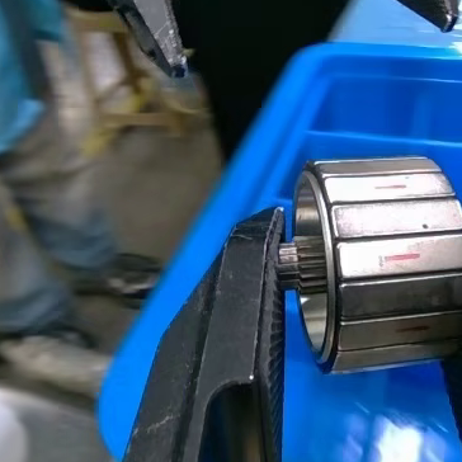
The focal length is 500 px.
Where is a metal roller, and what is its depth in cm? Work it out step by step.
Location: (376, 260)
Endpoints: (371, 160), (379, 366)
Apparent size = √((379 - 371)² + (366 - 160)²) = 206 px
Real size ≈ 3.4 cm
Depth = focal length · real size / apparent size = 500 · 3.4 / 206 = 8.3 cm
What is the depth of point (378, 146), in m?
0.222
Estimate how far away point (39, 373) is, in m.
0.963
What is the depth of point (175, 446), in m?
0.056
